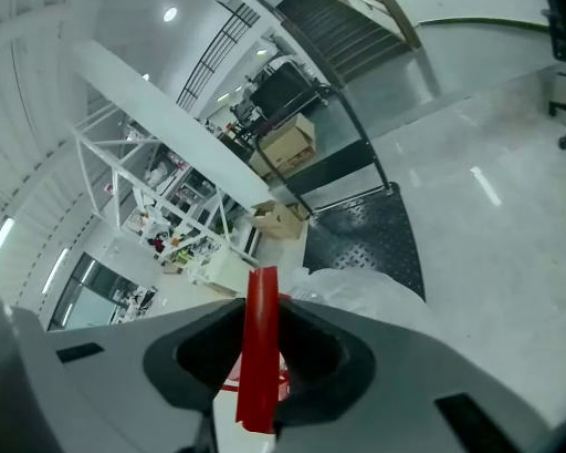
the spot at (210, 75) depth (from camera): 4.80 m.
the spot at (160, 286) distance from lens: 3.77 m.
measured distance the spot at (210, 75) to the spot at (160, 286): 7.75 m.
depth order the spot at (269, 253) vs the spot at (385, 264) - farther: The spot at (269, 253).
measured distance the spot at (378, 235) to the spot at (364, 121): 1.04 m.
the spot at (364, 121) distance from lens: 1.21 m.
